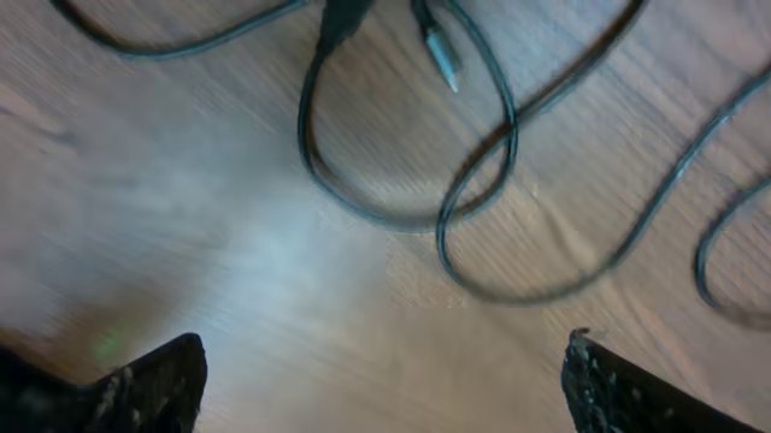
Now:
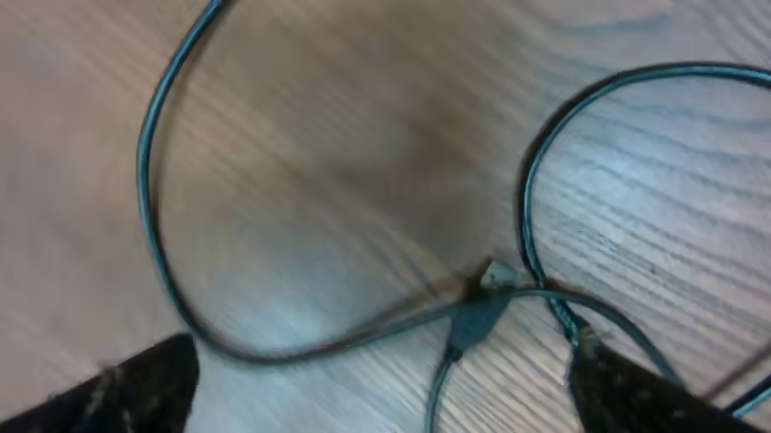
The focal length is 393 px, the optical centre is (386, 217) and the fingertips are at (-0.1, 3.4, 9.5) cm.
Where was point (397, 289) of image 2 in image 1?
out of view
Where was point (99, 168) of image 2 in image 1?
out of view
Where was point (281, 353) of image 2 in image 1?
[162, 44]
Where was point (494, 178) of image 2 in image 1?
out of view
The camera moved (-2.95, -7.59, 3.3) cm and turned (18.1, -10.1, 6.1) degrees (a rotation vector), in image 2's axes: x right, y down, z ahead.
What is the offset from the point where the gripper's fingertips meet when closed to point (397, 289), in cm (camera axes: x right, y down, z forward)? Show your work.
Same point in image 1: out of view, so can't triangulate
Estimated depth ≈ 17.4 cm
Right of the camera = (x − centre x) × depth ÷ focal length = (397 − 386) × 17.4 ÷ 393 = 0.5 cm
Down from the camera = (y − centre y) × depth ÷ focal length = (289 − 217) × 17.4 ÷ 393 = 3.2 cm
Offset = (right, down, depth) − fingertips = (0.5, 3.2, 17.4) − (-0.1, 3.4, 9.5) = (0.6, -0.2, 7.9) cm
Between the fingers? no
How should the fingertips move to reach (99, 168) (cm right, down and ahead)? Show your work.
Same point in image 1: out of view, so can't triangulate
Estimated depth ≈ 18.7 cm
Right of the camera ≈ -13.9 cm
Down from the camera ≈ -2.3 cm
Offset = (right, down, depth) − fingertips = (-13.9, -2.3, 18.7) − (-0.1, 3.4, 9.5) = (-13.8, -5.7, 9.2) cm
Between the fingers? no
